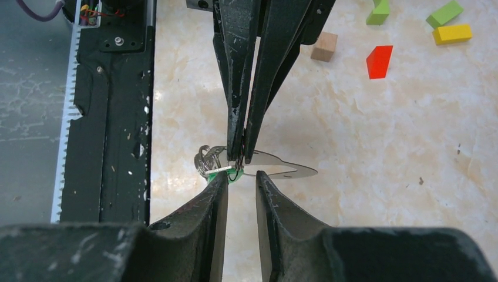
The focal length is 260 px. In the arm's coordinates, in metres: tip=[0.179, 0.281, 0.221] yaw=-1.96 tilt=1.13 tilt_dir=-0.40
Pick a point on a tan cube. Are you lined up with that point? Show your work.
Tan cube: at (324, 47)
Where the gripper would land if lowered vertically: (241, 196)
Offset right in the picture ≈ 0.119 m
Offset up in the picture ≈ 0.212 m
Picture right, in the arm's axes = (cos(yaw), sin(yaw)) = (cos(-1.96), sin(-1.96)) = (-0.379, -0.925)
Picture up, in the arm's axes = (-sin(yaw), cos(yaw)) = (0.925, -0.379)
Move = offset right · picture right + offset up · picture up = 0.119 · (-0.379, -0.925) + 0.212 · (0.925, -0.379) = (0.151, -0.190) m
Goal = tip + move = (0.179, 0.281) + (0.151, -0.190) = (0.330, 0.091) m
Length of the move = √(0.151² + (-0.190)²) = 0.243 m
Lined up (within 0.02 m)? 0.243 ≥ 0.02, so no
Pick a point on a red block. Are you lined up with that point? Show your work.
Red block: at (377, 60)
Where the gripper would land if lowered vertically: (241, 196)
Offset right in the picture ≈ 0.200 m
Offset up in the picture ≈ 0.197 m
Picture right, in the arm's axes = (cos(yaw), sin(yaw)) = (cos(-1.96), sin(-1.96)) = (-0.379, -0.925)
Picture up, in the arm's axes = (-sin(yaw), cos(yaw)) = (0.925, -0.379)
Move = offset right · picture right + offset up · picture up = 0.200 · (-0.379, -0.925) + 0.197 · (0.925, -0.379) = (0.106, -0.260) m
Goal = tip + move = (0.179, 0.281) + (0.106, -0.260) = (0.285, 0.021) m
Length of the move = √(0.106² + (-0.260)²) = 0.281 m
Lined up (within 0.02 m)? 0.281 ≥ 0.02, so no
